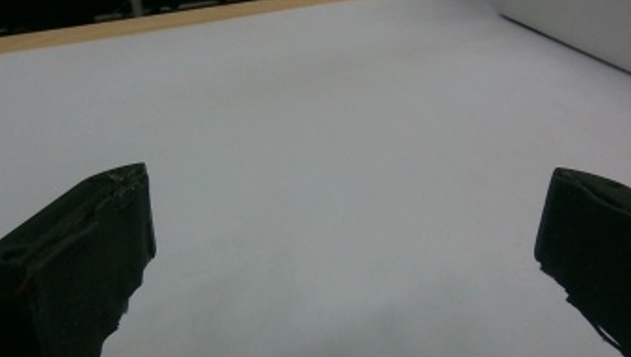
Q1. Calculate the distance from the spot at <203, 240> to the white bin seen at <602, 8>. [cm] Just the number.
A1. 40.3

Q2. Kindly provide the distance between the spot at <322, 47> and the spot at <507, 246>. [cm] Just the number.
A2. 25.0

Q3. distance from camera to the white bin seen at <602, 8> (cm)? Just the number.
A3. 36.7

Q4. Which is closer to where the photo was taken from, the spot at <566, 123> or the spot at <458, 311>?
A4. spot at <458, 311>

